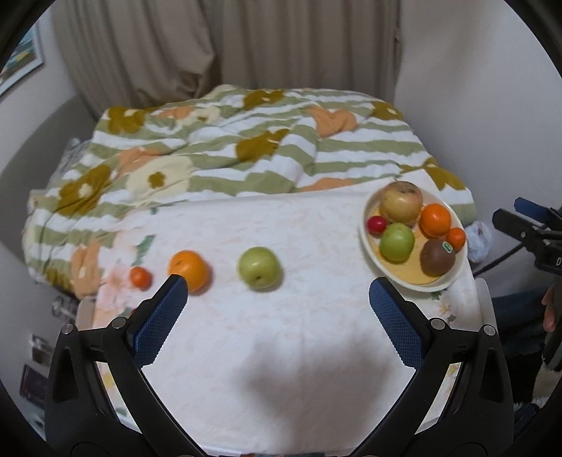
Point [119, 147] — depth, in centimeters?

79.3cm, roughly.

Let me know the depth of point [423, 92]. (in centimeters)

I'd estimate 81.0cm.

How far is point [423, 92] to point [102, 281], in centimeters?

Looks like 141.2cm.

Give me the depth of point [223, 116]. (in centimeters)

Point [223, 116] sits about 94.2cm away.

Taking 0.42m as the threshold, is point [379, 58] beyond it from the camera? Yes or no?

yes

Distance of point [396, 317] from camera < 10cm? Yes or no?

yes

